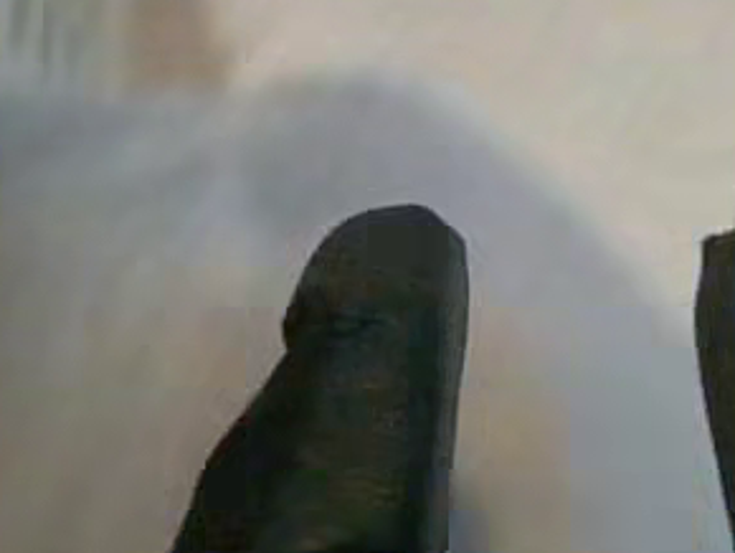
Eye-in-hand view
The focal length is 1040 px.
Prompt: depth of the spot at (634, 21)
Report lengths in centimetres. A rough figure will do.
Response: 62 cm

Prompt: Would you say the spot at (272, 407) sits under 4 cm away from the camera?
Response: no

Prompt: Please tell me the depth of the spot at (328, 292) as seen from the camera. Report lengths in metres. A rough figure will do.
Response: 0.08 m

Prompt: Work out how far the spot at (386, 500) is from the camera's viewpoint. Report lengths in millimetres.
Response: 64 mm

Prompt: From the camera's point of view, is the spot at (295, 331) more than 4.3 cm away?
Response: yes

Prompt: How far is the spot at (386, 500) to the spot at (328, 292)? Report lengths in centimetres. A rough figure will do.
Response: 2 cm

